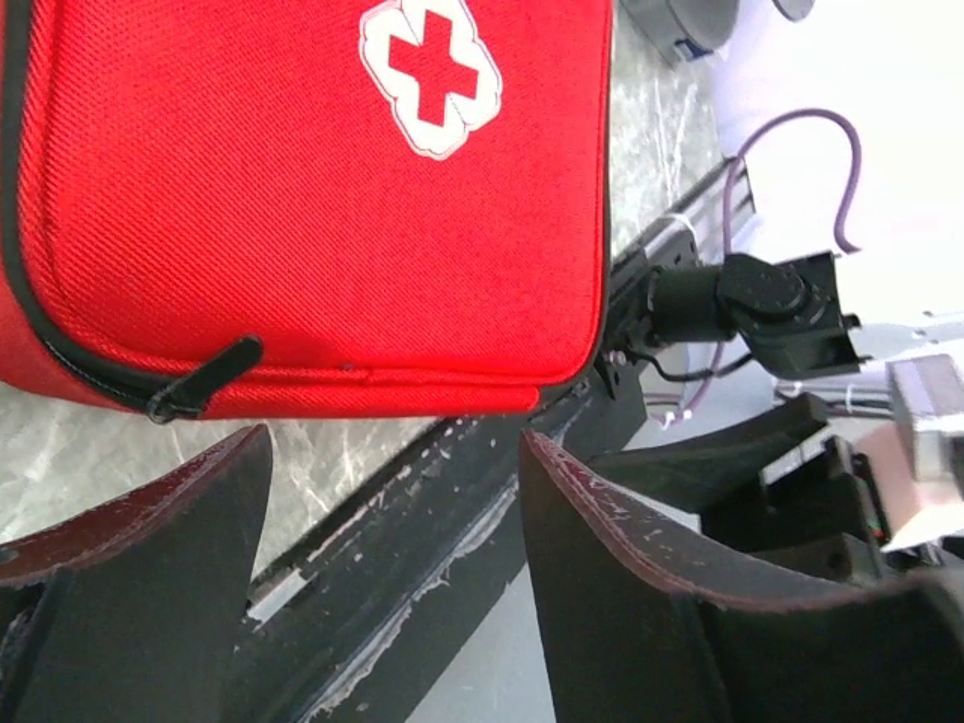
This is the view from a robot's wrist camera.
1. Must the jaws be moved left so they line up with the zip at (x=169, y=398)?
Yes.
